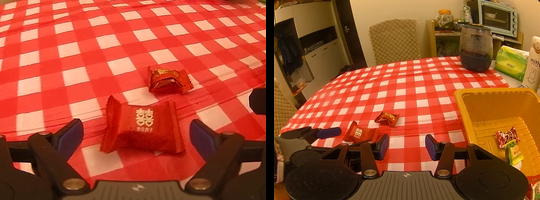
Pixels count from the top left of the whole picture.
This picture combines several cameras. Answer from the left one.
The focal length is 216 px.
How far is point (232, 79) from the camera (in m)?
0.24
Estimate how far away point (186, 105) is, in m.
0.20
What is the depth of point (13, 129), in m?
0.17
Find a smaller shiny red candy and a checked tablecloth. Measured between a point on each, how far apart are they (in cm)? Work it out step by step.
Smaller shiny red candy: pixel (167, 80), depth ~ 21.1 cm
Checked tablecloth: pixel (86, 49), depth ~ 27.5 cm
Gap in the image plane ~ 10.4 cm
Depth gap = 27.5 - 21.1 = 6.4 cm
Total distance = sqrt(gap in the image plane**2 + depth gap**2) = sqrt(10.4**2 + 6.4**2) = 12.2 cm
